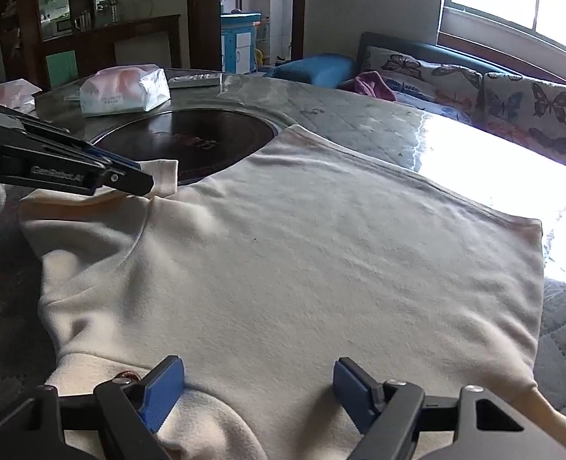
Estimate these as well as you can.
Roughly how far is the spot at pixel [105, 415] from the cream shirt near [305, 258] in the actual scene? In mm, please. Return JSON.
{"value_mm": 176}
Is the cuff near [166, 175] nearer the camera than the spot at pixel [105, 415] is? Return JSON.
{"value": false}
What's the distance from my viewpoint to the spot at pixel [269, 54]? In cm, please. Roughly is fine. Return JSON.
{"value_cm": 402}
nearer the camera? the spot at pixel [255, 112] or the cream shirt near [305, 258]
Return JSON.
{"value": "cream shirt near [305, 258]"}
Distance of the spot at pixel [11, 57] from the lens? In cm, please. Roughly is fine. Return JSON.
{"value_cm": 296}
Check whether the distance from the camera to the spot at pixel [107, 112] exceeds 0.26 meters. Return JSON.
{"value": true}
